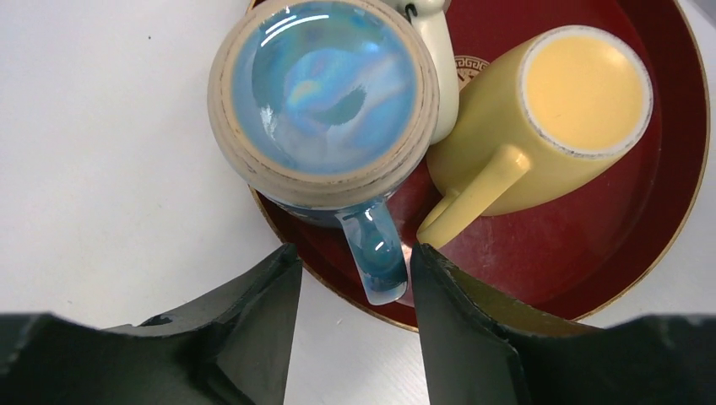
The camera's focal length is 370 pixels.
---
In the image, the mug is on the right.
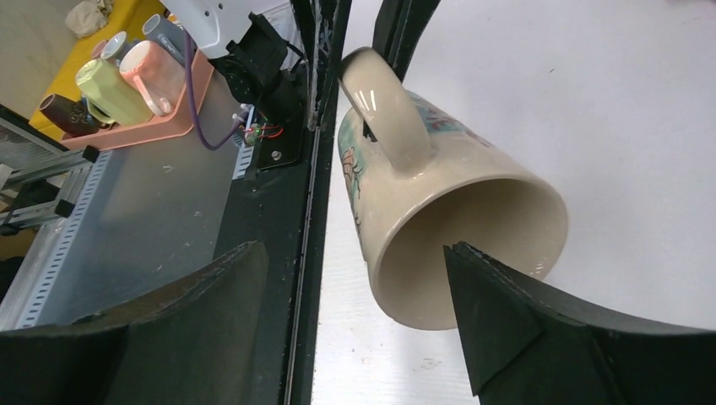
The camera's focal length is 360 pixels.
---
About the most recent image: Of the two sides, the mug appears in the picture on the left.
